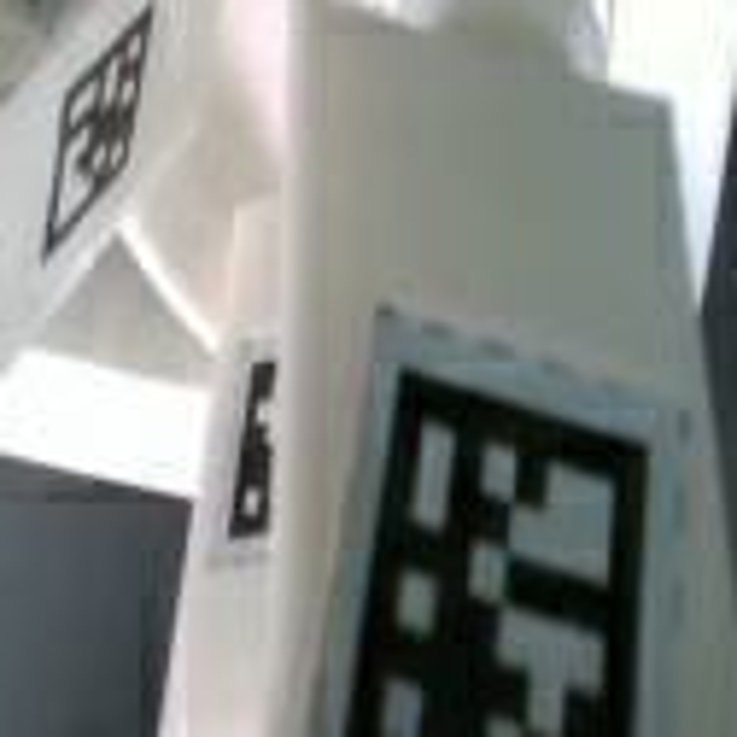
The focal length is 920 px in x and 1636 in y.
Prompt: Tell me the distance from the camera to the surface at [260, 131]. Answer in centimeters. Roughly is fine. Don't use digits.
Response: twenty centimetres

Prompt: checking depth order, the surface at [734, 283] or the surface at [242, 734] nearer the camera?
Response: the surface at [242, 734]

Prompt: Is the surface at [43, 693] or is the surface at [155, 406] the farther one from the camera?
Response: the surface at [43, 693]

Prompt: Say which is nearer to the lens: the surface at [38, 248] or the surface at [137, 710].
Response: the surface at [38, 248]

